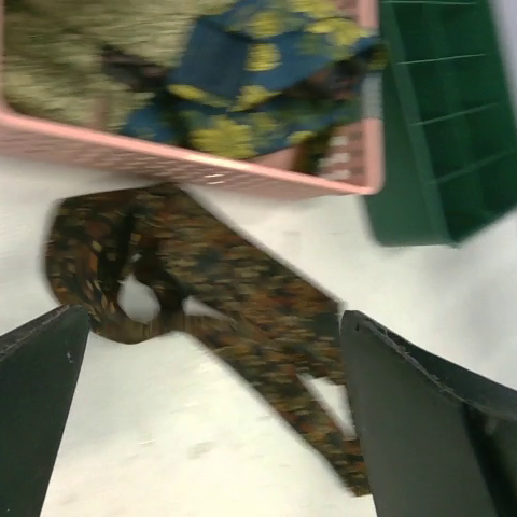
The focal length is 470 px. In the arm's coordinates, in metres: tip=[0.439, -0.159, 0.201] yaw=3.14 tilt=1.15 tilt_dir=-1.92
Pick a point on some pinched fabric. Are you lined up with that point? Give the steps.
Pinched fabric: at (143, 232)
Spot straight below the gripper: (46, 323)
Offset right in the picture ≈ 0.062 m
Offset up in the picture ≈ 0.066 m
Picture right, in the arm's axes = (cos(yaw), sin(yaw)) = (cos(3.14), sin(3.14)) = (-1.000, 0.002)
Picture up, in the arm's axes = (-sin(yaw), cos(yaw)) = (-0.002, -1.000)
Move = offset right × picture right + offset up × picture up = 0.062 × (-1.000, 0.002) + 0.066 × (-0.002, -1.000) = (-0.062, -0.066) m
Goal = tip + move = (0.439, -0.159) + (-0.062, -0.066) = (0.377, -0.225) m
Distance to move = √((-0.062)² + (-0.066)²) = 0.091 m
Lined up (within 0.02 m)? 0.091 ≥ 0.02, so no
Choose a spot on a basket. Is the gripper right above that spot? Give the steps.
Basket: at (16, 135)
Spot straight below the gripper: (46, 323)
Offset right in the picture ≈ -0.038 m
Offset up in the picture ≈ 0.096 m
Picture right, in the arm's axes = (cos(yaw), sin(yaw)) = (cos(3.14), sin(3.14)) = (-1.000, 0.002)
Picture up, in the arm's axes = (-sin(yaw), cos(yaw)) = (-0.002, -1.000)
Move = offset right × picture right + offset up × picture up = -0.038 × (-1.000, 0.002) + 0.096 × (-0.002, -1.000) = (0.038, -0.096) m
Goal = tip + move = (0.439, -0.159) + (0.038, -0.096) = (0.477, -0.255) m
Distance to move = √(0.038² + (-0.096)²) = 0.103 m
Lined up (within 0.02 m)? 0.103 ≥ 0.02, so no
